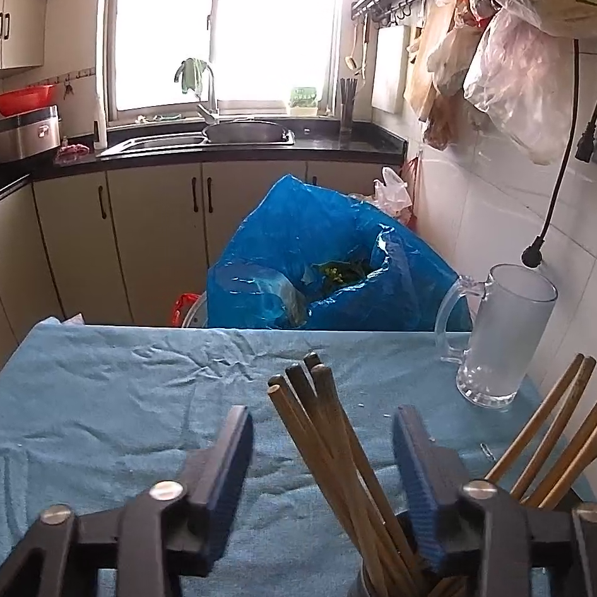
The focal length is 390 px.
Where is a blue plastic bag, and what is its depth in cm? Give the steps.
Pixel: (308, 236)
Opposite edges: (225, 250), (439, 256)
Span in pixels = sqrt((439 - 225)^2 + (256 - 250)^2) = 214 px
Actual span ≈ 40.0 cm
Distance = focal length * actual span / span in pixels = 390 * 40.0 / 214 = 72.9 cm
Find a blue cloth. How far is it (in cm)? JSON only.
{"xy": [91, 416], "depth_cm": 36.0}
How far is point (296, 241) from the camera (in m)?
0.733
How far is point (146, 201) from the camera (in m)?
1.274
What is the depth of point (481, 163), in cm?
77.5
